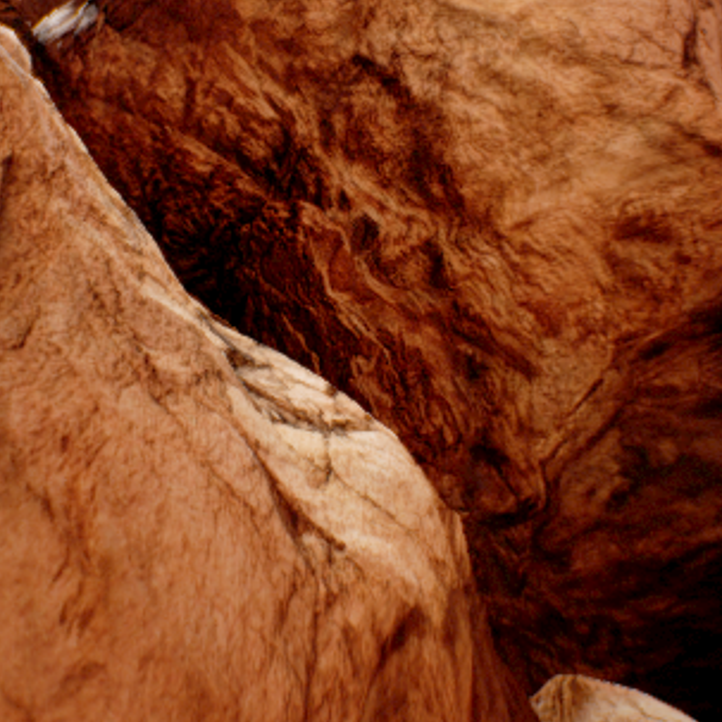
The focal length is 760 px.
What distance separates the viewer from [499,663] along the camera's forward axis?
9.11 meters

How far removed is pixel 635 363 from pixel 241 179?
34.3 ft

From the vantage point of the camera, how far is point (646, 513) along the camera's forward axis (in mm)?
17070

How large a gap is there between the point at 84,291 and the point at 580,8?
14.2 m

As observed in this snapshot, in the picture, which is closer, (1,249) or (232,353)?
(1,249)

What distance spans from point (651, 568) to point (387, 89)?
11536 millimetres

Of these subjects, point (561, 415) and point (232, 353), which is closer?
point (232, 353)

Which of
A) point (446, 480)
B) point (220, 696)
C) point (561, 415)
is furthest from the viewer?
point (446, 480)

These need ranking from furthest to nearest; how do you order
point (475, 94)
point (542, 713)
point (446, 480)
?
point (446, 480) > point (475, 94) > point (542, 713)

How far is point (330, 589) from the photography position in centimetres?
614

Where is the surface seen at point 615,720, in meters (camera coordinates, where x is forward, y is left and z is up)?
(8.59, -2.49, -3.46)

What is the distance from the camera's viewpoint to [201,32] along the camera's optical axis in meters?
17.8

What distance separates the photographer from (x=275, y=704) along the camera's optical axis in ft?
16.9

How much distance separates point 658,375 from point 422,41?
8.64 meters

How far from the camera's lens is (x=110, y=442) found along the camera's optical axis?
502 centimetres

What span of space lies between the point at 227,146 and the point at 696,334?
1192 cm

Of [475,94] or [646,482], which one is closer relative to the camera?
[475,94]

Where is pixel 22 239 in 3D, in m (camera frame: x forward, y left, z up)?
(5.24, 2.44, 0.88)

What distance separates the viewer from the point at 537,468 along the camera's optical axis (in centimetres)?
1705

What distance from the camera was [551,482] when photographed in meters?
17.0

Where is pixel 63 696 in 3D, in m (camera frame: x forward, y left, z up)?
(4.11, 1.52, -1.65)

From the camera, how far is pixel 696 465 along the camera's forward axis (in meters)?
17.1

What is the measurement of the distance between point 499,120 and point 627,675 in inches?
487
